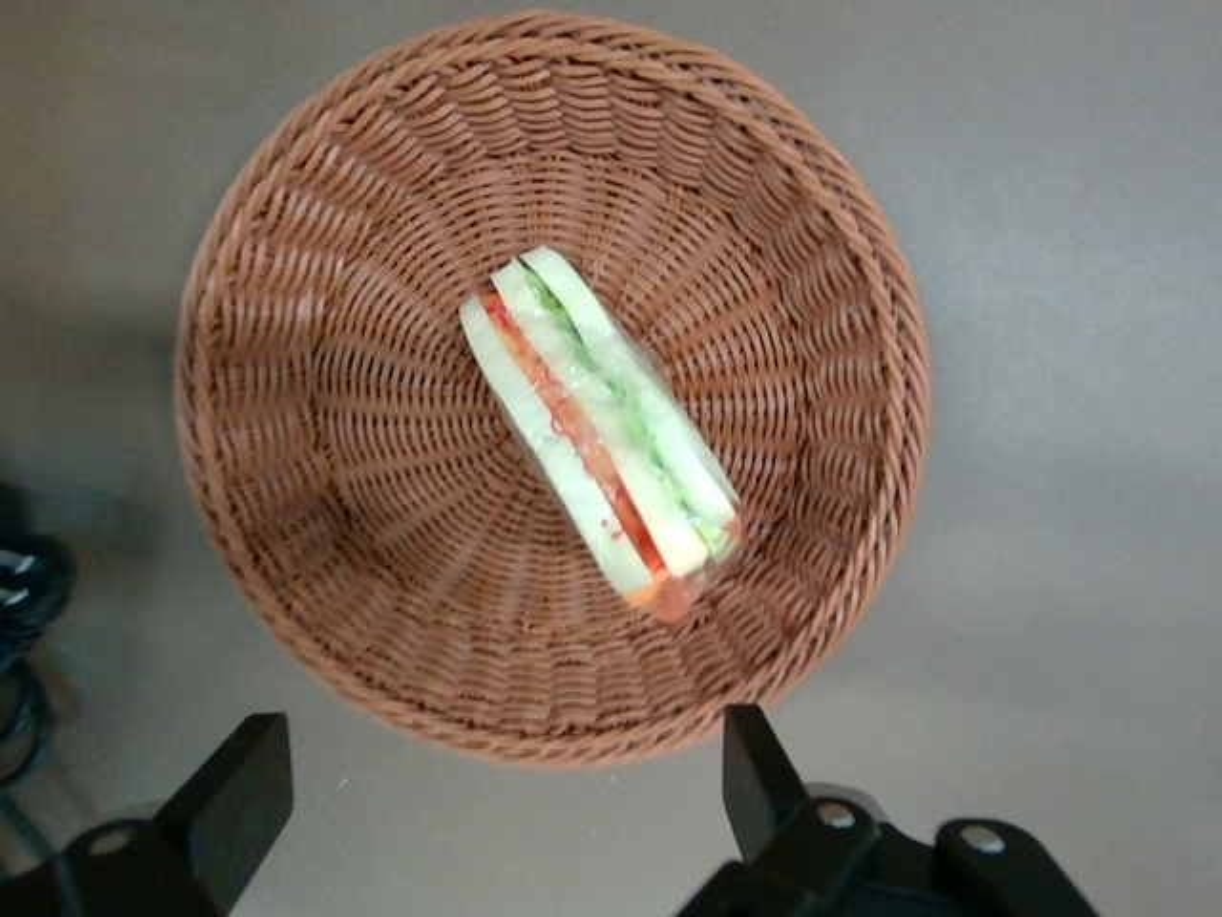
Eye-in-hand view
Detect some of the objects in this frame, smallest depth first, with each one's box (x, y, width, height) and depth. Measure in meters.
1. wrapped sandwich: [460, 246, 283, 375], 0.227 m
2. brown wicker basket: [178, 11, 750, 755], 0.337 m

